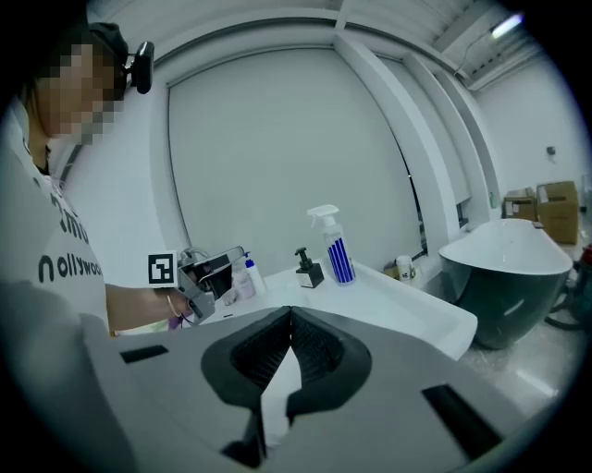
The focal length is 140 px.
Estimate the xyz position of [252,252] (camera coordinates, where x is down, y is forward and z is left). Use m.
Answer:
(0.075, 0.743, 0.219)

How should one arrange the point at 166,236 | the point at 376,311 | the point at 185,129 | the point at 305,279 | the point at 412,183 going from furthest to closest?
1. the point at 412,183
2. the point at 185,129
3. the point at 166,236
4. the point at 305,279
5. the point at 376,311

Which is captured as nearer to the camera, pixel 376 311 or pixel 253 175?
pixel 376 311

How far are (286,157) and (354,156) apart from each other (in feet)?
1.399

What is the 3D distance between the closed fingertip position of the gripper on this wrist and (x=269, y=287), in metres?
0.448

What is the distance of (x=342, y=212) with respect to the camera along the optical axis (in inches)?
30.58

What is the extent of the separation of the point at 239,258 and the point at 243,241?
0.483m

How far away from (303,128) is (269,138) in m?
0.216

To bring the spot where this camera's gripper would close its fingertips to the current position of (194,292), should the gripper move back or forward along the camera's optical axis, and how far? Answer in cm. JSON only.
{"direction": "forward", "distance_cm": 11.2}

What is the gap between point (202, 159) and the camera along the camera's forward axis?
672mm

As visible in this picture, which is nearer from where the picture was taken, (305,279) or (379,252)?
(305,279)

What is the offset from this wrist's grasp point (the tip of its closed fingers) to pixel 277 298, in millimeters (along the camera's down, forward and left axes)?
(155, 355, 49)

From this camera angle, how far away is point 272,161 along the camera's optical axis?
2.339ft

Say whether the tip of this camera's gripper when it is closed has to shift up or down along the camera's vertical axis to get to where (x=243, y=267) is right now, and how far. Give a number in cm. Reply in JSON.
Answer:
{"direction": "down", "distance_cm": 5.1}

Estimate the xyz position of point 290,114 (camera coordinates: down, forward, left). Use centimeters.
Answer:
(-77.4, 69.6, 1.4)

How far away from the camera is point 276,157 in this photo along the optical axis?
713mm

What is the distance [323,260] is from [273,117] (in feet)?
2.863

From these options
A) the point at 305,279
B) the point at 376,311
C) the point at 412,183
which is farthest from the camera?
the point at 412,183

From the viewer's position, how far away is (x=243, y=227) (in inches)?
28.67

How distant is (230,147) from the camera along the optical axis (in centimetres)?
68.3

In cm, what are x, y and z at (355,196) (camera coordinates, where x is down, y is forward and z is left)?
(-25.5, 77.6, -37.3)

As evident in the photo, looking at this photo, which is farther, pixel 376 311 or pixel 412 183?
pixel 412 183

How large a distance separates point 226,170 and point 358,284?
0.825m

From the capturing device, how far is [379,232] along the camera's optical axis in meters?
0.813

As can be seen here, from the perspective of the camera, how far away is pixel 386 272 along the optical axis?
78.6cm

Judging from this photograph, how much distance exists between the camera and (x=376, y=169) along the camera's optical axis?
2.548 feet

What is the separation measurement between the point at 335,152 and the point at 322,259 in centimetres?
63.8
